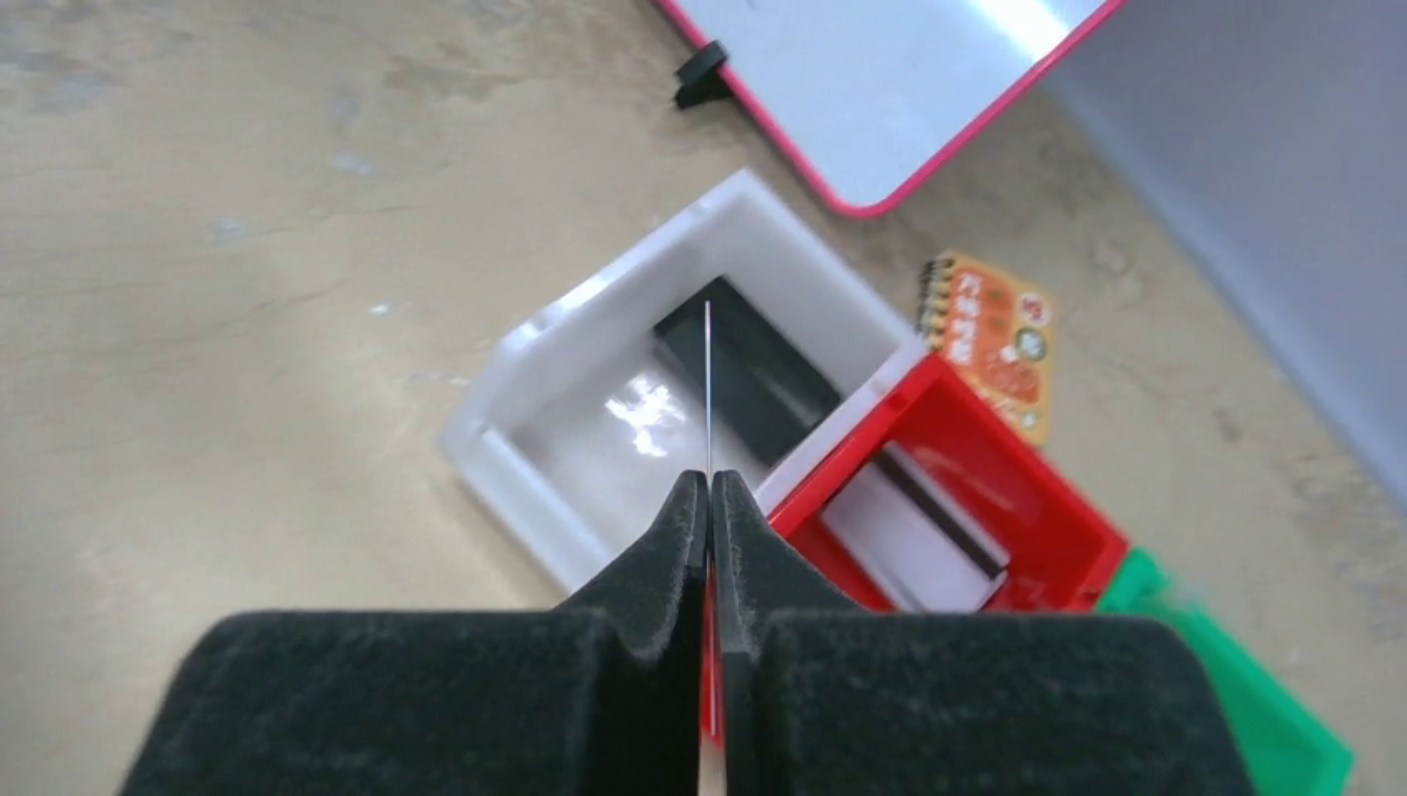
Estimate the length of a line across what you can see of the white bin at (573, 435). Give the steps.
True span ≈ 11.7 cm
Edge pixels: (579, 287), (778, 501)
Apparent span = √((778 − 579)² + (501 − 287)²) = 292 px
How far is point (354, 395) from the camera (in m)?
0.335
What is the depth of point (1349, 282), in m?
0.449
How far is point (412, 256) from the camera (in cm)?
36.6
